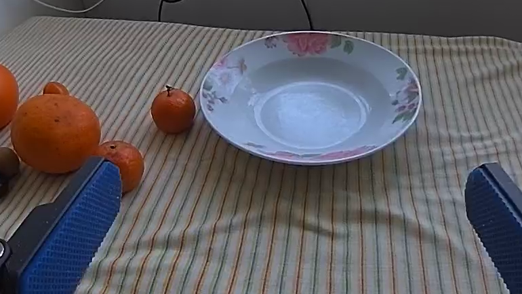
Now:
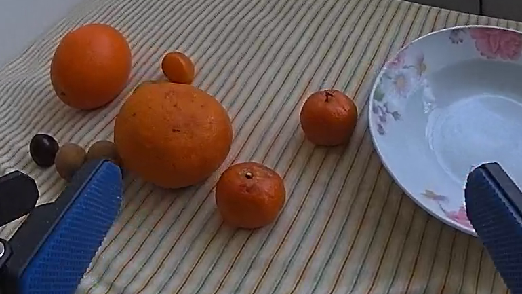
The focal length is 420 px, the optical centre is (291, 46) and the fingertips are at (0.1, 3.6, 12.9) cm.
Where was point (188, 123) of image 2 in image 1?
[65, 115]
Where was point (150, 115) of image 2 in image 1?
[37, 112]
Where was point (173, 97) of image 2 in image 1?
[54, 100]
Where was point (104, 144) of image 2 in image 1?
[4, 150]
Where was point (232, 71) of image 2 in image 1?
[98, 94]
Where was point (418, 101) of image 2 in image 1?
[242, 90]
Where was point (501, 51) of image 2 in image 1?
[309, 49]
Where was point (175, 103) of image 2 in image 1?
[55, 103]
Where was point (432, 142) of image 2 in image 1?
[255, 117]
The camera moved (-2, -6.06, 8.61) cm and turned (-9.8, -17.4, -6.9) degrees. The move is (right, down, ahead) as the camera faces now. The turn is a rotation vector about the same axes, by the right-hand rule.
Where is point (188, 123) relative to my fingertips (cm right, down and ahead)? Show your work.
Match in image 1: (65, 115)
Lens distortion: large, but it mostly cancels out here
Without the rotation = (65, 115) rotated by (9.8, 17.4, 6.9) degrees = (210, 22)
Shift in y = 22 - 123 = -101 px
Pixels from centre = 22 - 46 = -24 px
Depth = (focal length × move down - pixels from centre × move ahead) / shift = (420 × (-6.06) - (-24) × 8.61) / (-101) = (-2545.2 - (-206.64)) / (-101) = -2338.56 / (-101) = 23.2 cm
Right of the camera ≈ -5.9 cm
Down from the camera ≈ 4.4 cm
From the fingertips = (right, down, depth) - fingertips = (-5.9, 4.4, 23.2) - (0.1, 3.6, 12.9) = (-6.0, 0.8, 10.3) cm
Between the fingers? no
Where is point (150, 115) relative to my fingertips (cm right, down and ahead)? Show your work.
Match in image 1: (37, 112)
Lens distortion: large, but it mostly cancels out here
Without the rotation = (37, 112) rotated by (9.8, 17.4, 6.9) degrees = (188, 16)
Shift in y = 16 - 115 = -99 px
Pixels from centre = 16 - 46 = -30 px
Depth = (focal length × move down - pixels from centre × move ahead) / shift = (420 × (-6.06) - (-30) × 8.61) / (-99) = (-2545.2 - (-258.3)) / (-99) = -2286.9 / (-99) = 23.1 cm
Right of the camera ≈ -8.2 cm
Down from the camera ≈ 4.0 cm
From the fingertips = (right, down, depth) - fingertips = (-8.2, 4.0, 23.1) - (0.1, 3.6, 12.9) = (-8.3, 0.4, 10.2) cm
Between the fingers? no
